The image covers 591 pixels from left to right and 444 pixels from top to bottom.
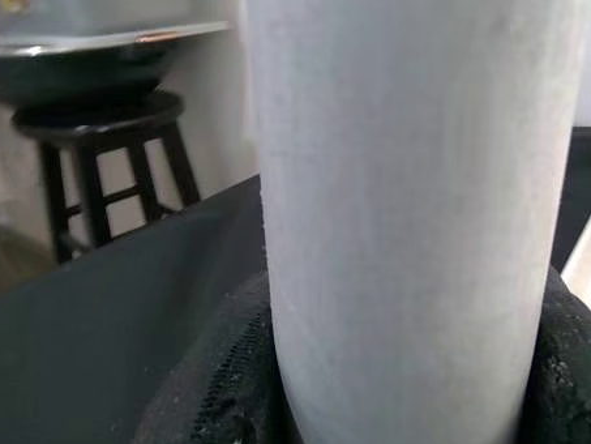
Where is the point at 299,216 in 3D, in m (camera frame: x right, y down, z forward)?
(0.001, -0.001, 0.056)

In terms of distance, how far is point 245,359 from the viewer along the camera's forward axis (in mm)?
66

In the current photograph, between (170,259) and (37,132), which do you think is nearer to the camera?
(170,259)

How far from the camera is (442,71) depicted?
1.93 inches

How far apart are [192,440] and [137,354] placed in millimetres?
221

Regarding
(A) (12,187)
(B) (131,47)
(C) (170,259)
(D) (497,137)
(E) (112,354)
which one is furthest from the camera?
(A) (12,187)

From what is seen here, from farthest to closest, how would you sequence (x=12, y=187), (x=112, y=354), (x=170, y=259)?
(x=12, y=187) → (x=170, y=259) → (x=112, y=354)

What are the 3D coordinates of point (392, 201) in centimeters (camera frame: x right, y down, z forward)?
(1.0, -0.2, 5.1)

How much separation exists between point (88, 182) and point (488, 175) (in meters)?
0.859

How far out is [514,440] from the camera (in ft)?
0.218

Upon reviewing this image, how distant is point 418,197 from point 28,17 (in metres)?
0.869

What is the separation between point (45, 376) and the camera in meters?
0.258

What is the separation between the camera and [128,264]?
0.341 meters

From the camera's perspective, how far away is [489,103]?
0.050m

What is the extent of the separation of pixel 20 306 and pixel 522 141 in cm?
32.0

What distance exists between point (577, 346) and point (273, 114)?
0.046 meters

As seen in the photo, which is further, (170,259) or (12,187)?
(12,187)

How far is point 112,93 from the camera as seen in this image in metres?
0.820

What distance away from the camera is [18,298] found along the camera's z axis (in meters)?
0.318

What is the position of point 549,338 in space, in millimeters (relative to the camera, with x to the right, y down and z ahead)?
(32, 15, 63)

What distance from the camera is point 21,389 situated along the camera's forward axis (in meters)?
0.252

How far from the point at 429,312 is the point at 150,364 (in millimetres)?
228

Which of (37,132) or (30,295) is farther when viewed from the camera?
(37,132)
